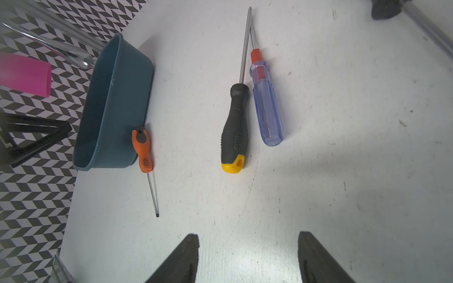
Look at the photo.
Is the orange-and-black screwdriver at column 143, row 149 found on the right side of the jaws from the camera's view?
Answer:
nope
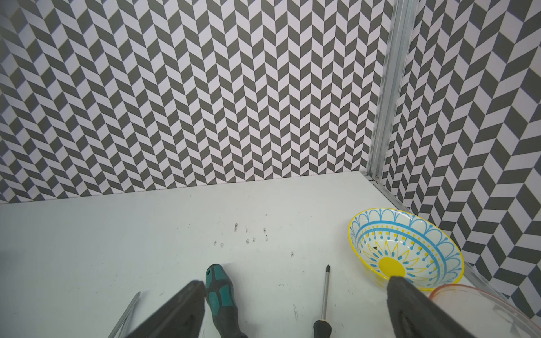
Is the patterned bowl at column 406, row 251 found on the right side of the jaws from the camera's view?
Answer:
yep
